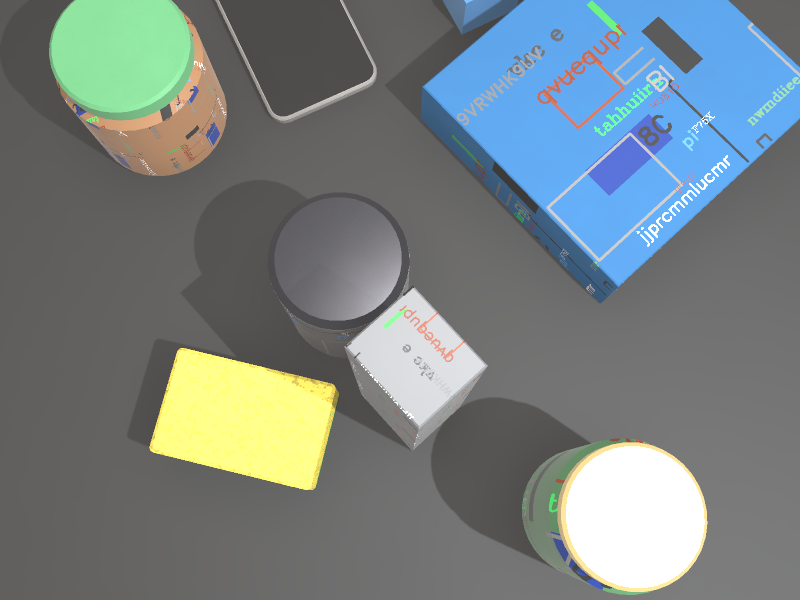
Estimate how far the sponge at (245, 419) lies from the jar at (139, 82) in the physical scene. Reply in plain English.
Looks like 0.196 m.
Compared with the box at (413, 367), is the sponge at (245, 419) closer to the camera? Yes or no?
No.
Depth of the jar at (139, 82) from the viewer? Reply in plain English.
The depth is 0.521 m.
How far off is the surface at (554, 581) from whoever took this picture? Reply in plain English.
Approximately 0.568 m.
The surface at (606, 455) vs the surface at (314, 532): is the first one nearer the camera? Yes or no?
Yes.
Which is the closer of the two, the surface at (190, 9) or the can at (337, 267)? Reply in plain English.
Going with the can at (337, 267).
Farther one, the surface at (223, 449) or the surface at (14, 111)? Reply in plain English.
The surface at (14, 111) is deeper.
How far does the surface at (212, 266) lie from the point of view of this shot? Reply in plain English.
The surface at (212, 266) sits about 0.606 m away.
